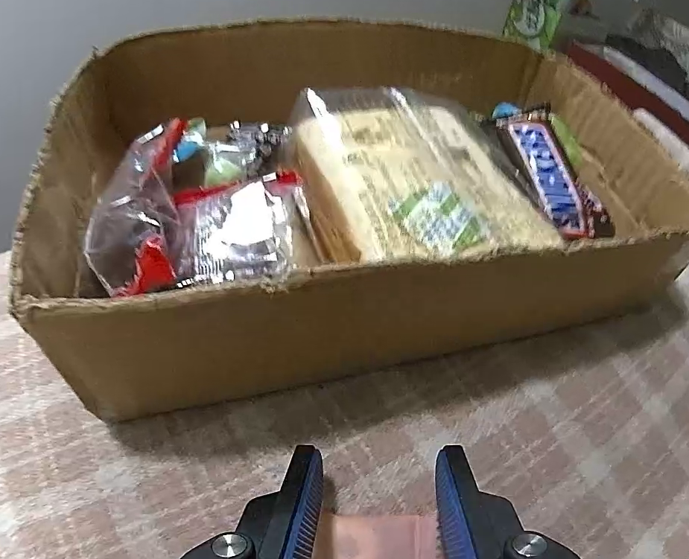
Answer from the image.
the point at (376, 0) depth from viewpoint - 24.2 inches
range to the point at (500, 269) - 4.5 inches
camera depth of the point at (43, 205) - 4.6 inches
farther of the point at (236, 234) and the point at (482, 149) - the point at (482, 149)
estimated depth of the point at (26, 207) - 4.1 inches
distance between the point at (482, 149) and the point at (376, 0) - 22.3 inches
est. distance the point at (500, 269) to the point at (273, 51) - 6.8 inches
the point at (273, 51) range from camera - 8.5 inches
